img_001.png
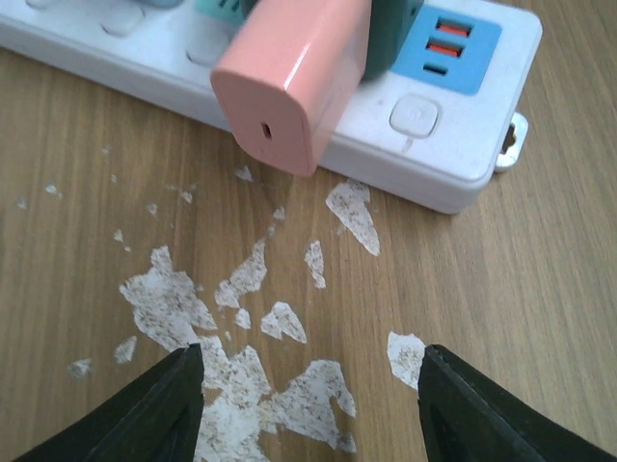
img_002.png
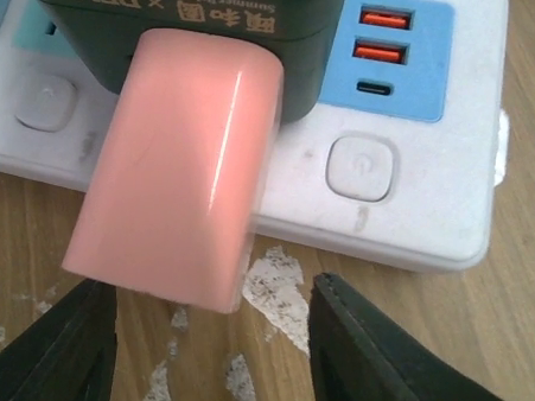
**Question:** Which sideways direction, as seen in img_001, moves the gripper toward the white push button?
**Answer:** right

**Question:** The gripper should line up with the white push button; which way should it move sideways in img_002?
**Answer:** right

